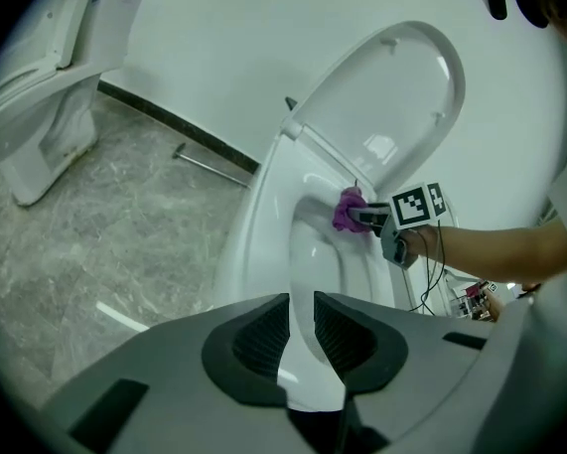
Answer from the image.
measured depth of the spot at pixel (x=320, y=232) - 48.3 cm
more distant: the raised white lid at (x=393, y=94) or the spot at pixel (x=265, y=112) - The spot at pixel (x=265, y=112)
Euclidean the spot at pixel (x=265, y=112)–the spot at pixel (x=412, y=247) - 79.0 cm
straight-line distance the raised white lid at (x=393, y=94) to the spot at pixel (x=352, y=310) - 50.3 cm
the spot at pixel (x=311, y=209) or the spot at pixel (x=352, y=310) in front - The spot at pixel (x=352, y=310)
real distance the spot at pixel (x=395, y=182) to the spot at pixel (x=347, y=136) - 23.6 cm
